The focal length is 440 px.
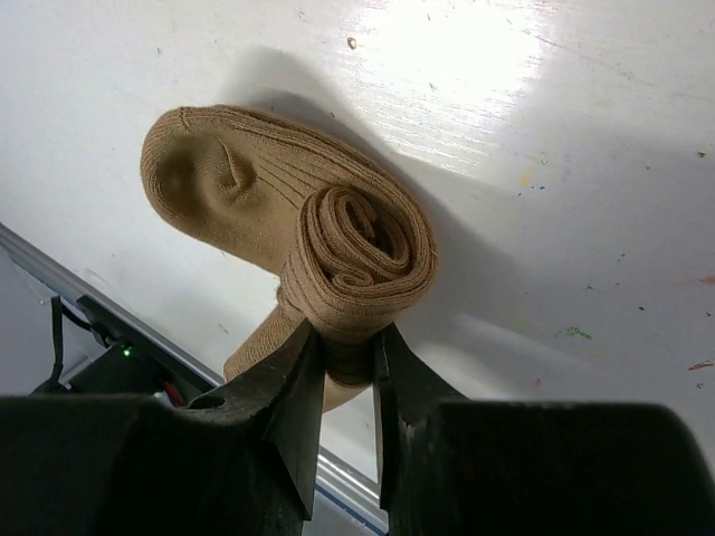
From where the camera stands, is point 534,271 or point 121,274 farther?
point 121,274

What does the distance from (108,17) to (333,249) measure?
13.2 cm

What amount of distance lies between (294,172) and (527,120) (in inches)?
2.75

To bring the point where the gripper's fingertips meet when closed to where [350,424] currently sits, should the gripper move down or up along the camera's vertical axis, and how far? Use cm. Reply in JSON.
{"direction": "down", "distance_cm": 7.9}

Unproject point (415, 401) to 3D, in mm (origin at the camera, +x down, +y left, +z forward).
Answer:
(23, -8, 74)

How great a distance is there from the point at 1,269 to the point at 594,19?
71.8cm

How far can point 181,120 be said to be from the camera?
0.133m

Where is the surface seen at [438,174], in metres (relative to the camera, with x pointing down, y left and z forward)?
(-0.025, -0.020, 0.123)

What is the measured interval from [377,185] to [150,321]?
33.4cm

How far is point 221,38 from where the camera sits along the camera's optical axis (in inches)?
5.43

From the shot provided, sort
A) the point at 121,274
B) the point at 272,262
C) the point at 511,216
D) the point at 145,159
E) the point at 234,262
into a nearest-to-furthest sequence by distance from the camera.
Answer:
1. the point at 511,216
2. the point at 145,159
3. the point at 272,262
4. the point at 234,262
5. the point at 121,274

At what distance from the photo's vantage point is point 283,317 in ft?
0.496

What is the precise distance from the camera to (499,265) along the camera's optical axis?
5.10 inches

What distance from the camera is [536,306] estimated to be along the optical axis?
0.429 ft

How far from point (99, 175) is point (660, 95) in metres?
0.277

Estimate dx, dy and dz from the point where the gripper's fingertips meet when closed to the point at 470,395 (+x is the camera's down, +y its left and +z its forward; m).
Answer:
(0.034, -0.048, 0.028)

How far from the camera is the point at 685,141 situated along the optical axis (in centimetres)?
8.5

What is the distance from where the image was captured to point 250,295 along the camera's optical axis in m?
0.237

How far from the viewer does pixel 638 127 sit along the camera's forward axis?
3.48 inches

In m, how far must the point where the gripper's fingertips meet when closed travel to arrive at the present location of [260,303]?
0.101

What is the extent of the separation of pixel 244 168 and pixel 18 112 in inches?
8.86

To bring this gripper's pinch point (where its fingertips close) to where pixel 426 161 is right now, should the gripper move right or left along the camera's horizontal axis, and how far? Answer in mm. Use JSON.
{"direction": "right", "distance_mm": 22}

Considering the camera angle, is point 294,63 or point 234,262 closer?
point 294,63

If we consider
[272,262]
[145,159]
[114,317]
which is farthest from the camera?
[114,317]

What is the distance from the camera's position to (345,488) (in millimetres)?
341

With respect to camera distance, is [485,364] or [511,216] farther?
[485,364]

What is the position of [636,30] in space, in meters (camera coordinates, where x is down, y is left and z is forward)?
(-0.043, -0.049, 0.079)
